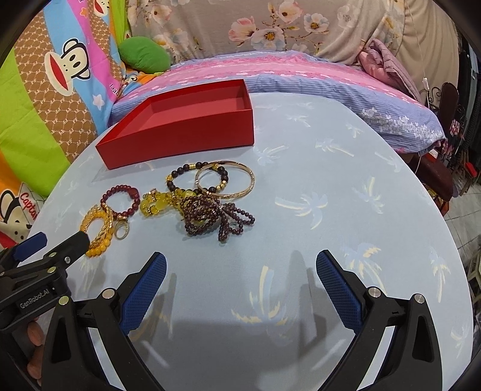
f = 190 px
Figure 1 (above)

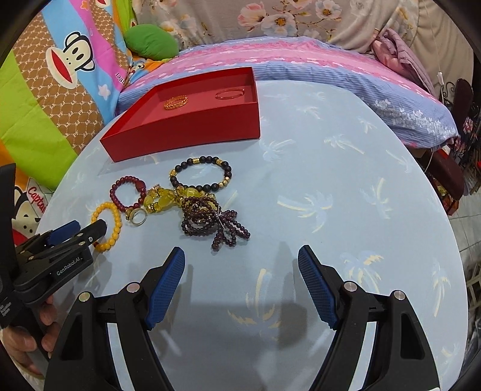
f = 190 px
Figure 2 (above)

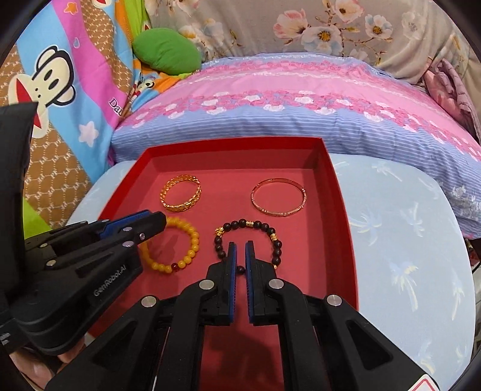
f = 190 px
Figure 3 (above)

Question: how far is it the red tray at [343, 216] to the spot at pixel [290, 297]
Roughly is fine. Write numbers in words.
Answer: Nine centimetres

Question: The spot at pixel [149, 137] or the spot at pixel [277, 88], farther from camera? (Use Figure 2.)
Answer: The spot at pixel [277, 88]

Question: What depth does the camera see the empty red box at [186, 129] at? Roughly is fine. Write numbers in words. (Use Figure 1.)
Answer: Twenty-one centimetres

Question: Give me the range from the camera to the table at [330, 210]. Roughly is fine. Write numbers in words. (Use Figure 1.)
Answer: Sixteen centimetres

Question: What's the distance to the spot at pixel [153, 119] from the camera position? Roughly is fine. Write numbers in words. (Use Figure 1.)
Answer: Thirty-seven centimetres

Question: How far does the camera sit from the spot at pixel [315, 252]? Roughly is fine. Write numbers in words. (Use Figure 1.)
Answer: Thirteen centimetres

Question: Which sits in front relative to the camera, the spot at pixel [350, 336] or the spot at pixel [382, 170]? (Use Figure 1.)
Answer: The spot at pixel [350, 336]

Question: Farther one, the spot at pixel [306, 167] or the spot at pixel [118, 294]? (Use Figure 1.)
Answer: The spot at pixel [306, 167]

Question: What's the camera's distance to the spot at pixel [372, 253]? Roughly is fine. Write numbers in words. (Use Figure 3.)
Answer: Fourteen centimetres

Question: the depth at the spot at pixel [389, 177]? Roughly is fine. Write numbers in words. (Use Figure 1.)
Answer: Eighteen centimetres

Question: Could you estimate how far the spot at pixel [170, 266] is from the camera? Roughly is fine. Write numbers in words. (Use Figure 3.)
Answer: Seventeen centimetres

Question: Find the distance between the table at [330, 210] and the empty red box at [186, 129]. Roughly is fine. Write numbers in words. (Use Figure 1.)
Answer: Nineteen centimetres

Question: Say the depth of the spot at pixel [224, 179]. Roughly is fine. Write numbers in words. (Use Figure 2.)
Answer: Nineteen centimetres

